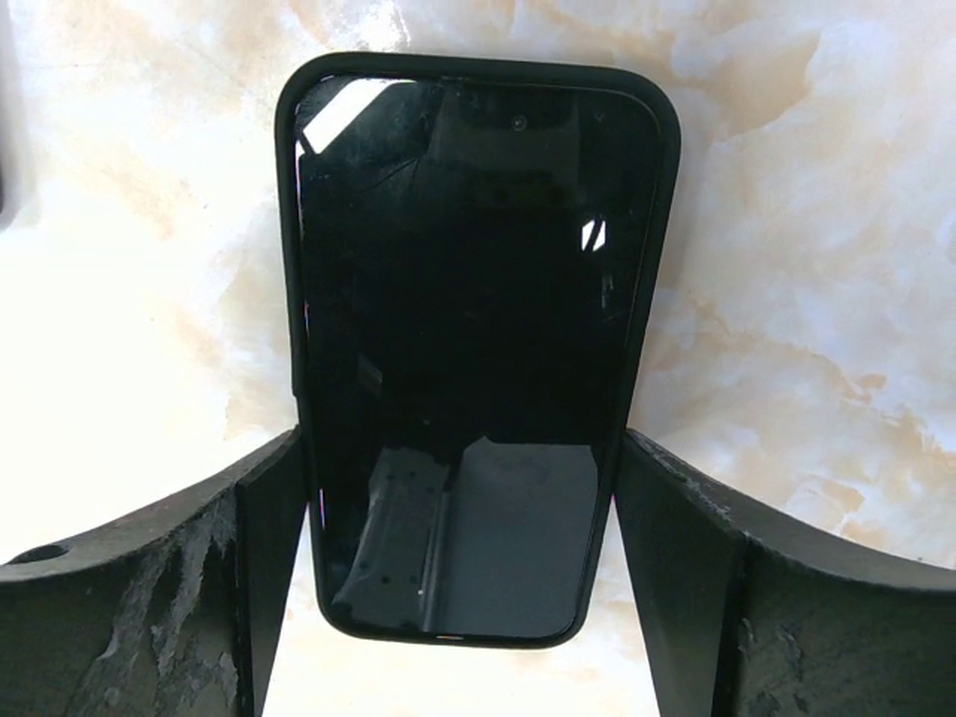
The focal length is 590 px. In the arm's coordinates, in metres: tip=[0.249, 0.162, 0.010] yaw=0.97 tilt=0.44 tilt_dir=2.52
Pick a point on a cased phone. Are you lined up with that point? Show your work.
Cased phone: pixel (471, 329)
Where the gripper would land: (463, 442)
Error right in the image ~ 0.001 m
Error up in the image ~ 0.034 m
Image right, in the arm's axes = (cos(yaw), sin(yaw)) = (cos(0.97), sin(0.97)) = (0.565, 0.825)
Image up, in the arm's axes = (-sin(yaw), cos(yaw)) = (-0.825, 0.565)
Move = error right * image right + error up * image up = 0.001 * (0.565, 0.825) + 0.034 * (-0.825, 0.565) = (-0.027, 0.020) m
New position = tip + move = (0.249, 0.162) + (-0.027, 0.020) = (0.222, 0.182) m
Length of the move = sqrt((-0.027)**2 + 0.020**2) = 0.034 m
Lined up (within 0.02 m)? 0.034 >= 0.02, so no
